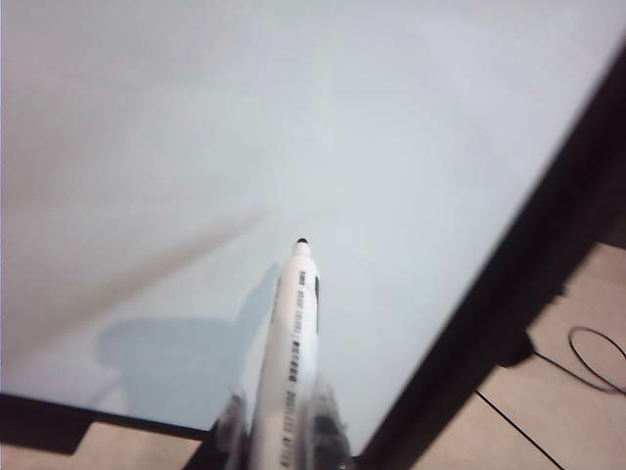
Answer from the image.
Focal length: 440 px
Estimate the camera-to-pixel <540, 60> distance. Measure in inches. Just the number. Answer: 6.8
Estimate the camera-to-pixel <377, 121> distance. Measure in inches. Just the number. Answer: 7.5
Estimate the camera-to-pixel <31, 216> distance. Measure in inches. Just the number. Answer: 9.1
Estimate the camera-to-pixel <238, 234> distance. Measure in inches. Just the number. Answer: 9.0
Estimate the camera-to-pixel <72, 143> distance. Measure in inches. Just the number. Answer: 8.0
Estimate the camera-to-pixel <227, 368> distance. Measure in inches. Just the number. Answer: 11.8
